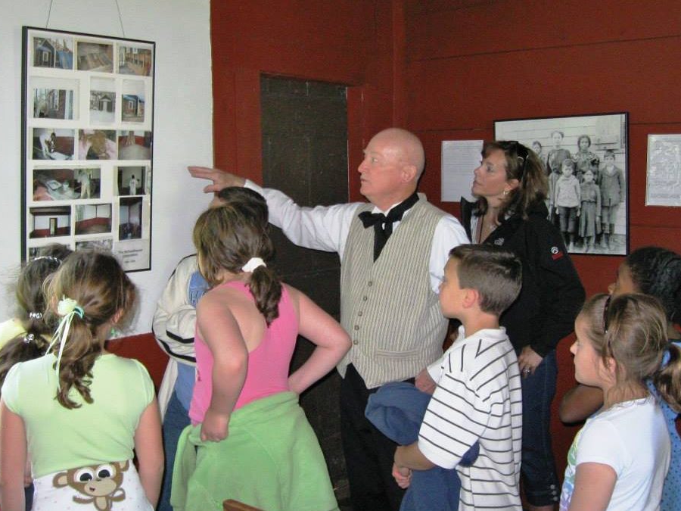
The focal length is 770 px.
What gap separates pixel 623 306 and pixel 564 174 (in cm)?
189

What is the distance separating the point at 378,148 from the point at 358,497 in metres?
1.33

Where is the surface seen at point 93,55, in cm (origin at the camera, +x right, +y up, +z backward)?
(-84, 68, -264)

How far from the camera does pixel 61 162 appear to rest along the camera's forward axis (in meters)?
2.58

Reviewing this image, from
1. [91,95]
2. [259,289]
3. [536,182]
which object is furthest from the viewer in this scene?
[536,182]

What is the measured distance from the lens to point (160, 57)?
9.47ft

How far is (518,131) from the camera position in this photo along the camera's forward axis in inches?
145

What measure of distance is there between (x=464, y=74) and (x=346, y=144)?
0.69 meters

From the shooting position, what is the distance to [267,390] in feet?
6.79

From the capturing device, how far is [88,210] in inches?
105

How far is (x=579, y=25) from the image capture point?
3.47 meters

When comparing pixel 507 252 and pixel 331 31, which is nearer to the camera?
pixel 507 252

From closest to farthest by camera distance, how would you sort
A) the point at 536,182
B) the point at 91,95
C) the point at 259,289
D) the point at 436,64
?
the point at 259,289, the point at 91,95, the point at 536,182, the point at 436,64

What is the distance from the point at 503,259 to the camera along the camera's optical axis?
2.21 m

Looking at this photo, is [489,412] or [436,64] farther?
[436,64]

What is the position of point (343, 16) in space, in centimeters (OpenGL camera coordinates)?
(2, 116, -373)

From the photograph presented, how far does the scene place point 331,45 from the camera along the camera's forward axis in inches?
144

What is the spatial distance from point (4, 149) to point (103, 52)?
0.49 m

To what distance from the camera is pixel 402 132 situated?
9.75 feet

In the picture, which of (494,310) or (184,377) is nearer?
(494,310)

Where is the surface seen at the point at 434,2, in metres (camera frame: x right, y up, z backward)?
(0.48, 1.28, -3.92)

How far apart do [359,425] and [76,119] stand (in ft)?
4.83

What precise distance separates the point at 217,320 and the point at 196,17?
156 cm
